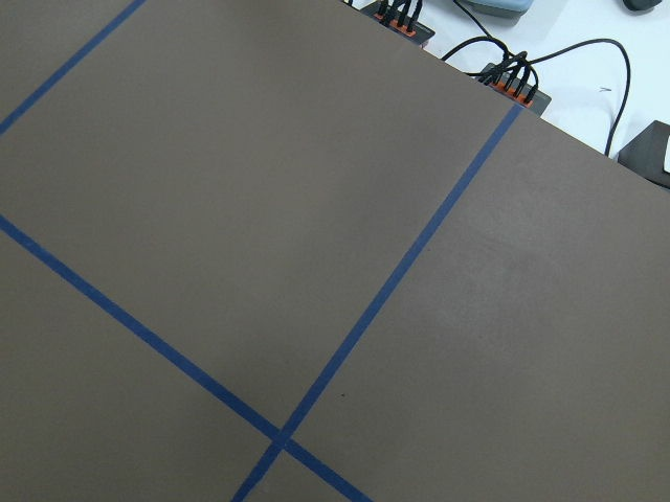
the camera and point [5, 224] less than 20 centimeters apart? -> No.
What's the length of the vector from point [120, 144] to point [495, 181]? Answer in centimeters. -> 37 centimeters.
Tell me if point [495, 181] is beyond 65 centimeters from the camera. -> No.
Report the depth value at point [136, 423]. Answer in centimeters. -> 39 centimeters.
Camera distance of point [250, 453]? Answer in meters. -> 0.39 meters.
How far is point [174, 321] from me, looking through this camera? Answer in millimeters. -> 418 millimeters.
